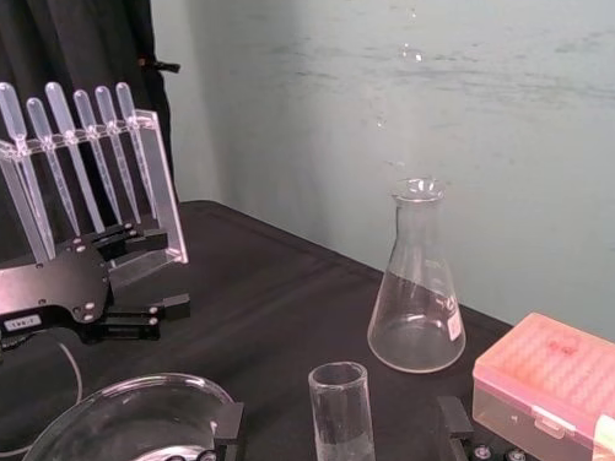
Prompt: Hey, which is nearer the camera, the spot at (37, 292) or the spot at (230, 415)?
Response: The spot at (230, 415)

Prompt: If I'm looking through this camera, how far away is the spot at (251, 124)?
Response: Approx. 116.5 centimetres

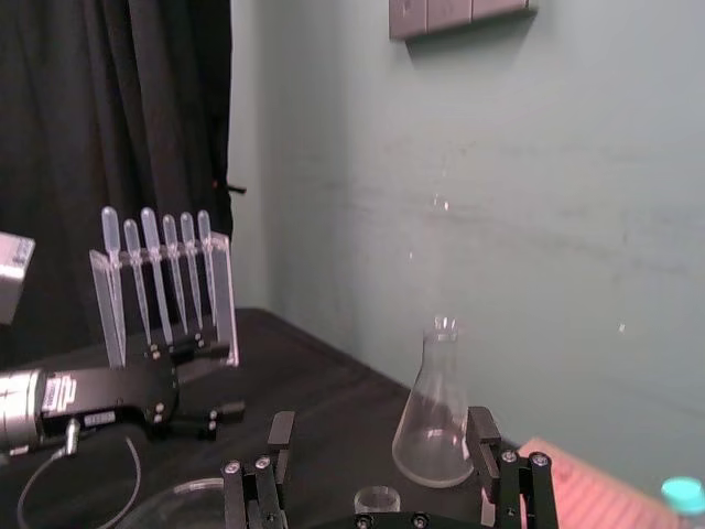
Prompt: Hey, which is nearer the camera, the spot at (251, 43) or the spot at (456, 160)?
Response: The spot at (456, 160)

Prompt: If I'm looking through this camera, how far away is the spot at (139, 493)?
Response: Approx. 42.1 centimetres

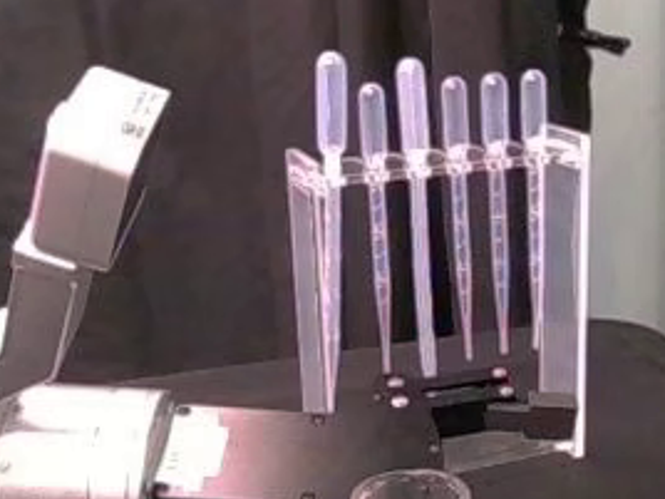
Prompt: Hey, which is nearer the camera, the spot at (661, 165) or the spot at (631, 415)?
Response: The spot at (631, 415)

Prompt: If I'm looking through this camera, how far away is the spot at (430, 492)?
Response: Approx. 15.2 centimetres

